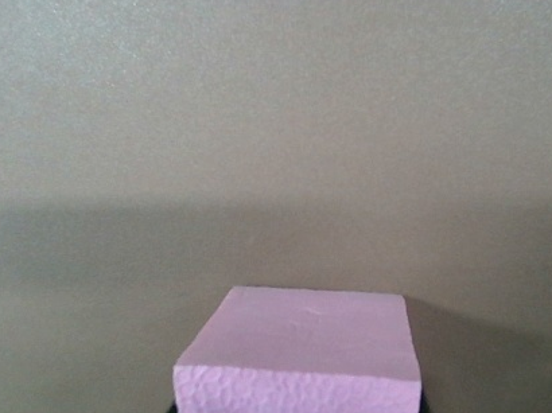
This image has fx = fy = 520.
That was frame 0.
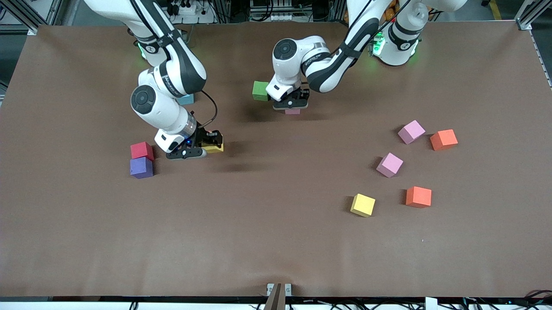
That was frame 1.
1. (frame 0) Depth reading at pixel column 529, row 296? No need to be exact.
Roughly 16 cm
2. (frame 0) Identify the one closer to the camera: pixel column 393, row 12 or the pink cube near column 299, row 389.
The pink cube near column 299, row 389
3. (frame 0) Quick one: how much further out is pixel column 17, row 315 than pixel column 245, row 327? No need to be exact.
Roughly 6 cm
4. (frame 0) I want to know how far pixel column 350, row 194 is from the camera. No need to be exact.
Roughly 17 cm
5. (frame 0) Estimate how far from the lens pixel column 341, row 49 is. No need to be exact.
Roughly 16 cm
